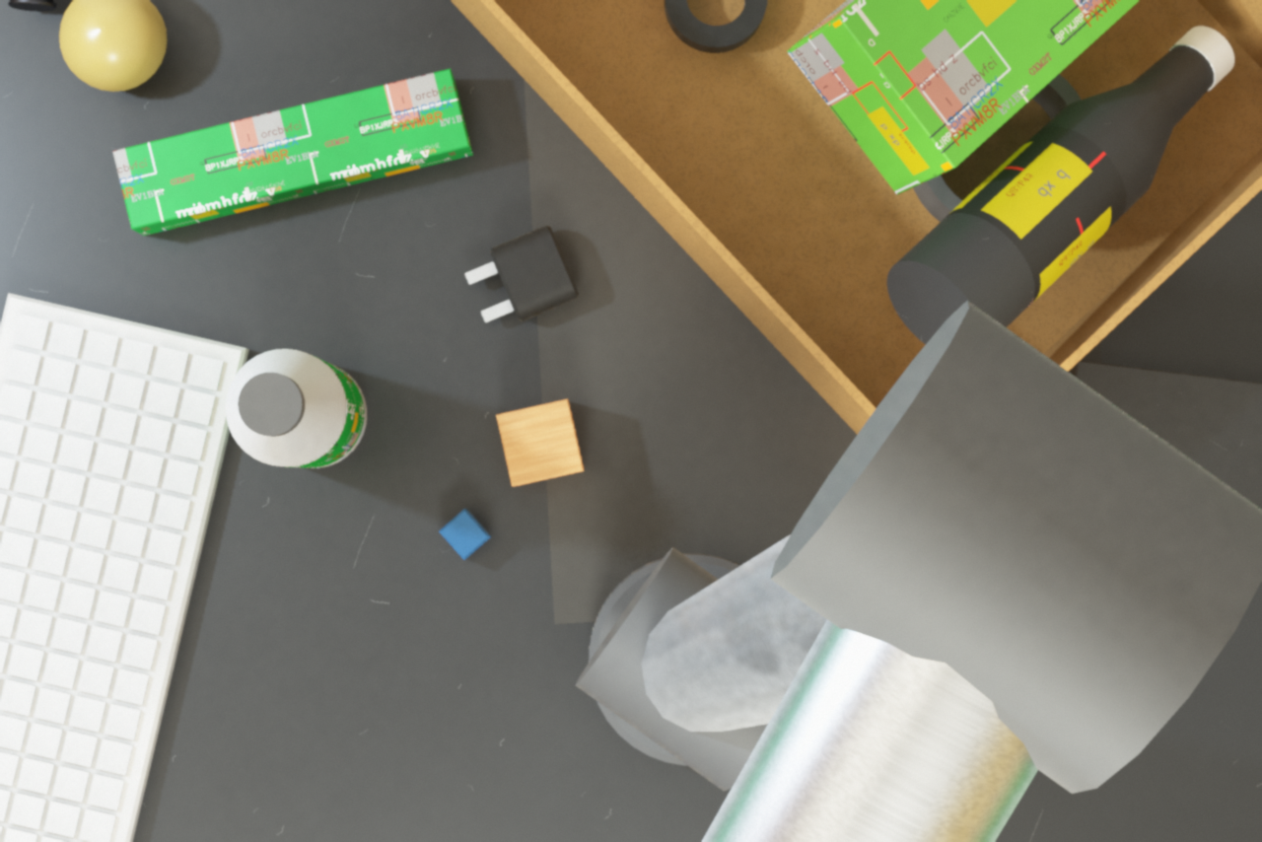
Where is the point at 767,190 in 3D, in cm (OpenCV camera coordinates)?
(7.4, -12.4, 133.2)

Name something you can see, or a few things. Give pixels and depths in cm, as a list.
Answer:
- box (293, 153): 129.7 cm
- cube (539, 443): 129.2 cm

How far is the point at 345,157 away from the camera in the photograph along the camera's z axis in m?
1.30

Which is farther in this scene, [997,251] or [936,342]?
[997,251]

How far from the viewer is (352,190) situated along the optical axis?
1.33m

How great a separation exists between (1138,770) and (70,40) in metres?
0.69

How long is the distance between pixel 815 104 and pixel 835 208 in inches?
2.26

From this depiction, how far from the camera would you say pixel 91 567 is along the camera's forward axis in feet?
4.29

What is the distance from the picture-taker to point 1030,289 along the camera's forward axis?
1.20 metres

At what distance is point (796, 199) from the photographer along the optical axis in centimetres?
133.2

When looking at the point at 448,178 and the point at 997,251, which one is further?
the point at 448,178

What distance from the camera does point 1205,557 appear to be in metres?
0.57

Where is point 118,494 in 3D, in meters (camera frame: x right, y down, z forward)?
(-0.272, 0.039, 1.312)

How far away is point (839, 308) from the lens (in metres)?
1.33

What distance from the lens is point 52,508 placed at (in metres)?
1.31

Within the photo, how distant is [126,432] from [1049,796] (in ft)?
1.74

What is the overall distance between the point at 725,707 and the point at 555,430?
318mm

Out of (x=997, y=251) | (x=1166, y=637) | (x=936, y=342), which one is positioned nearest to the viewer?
(x=1166, y=637)
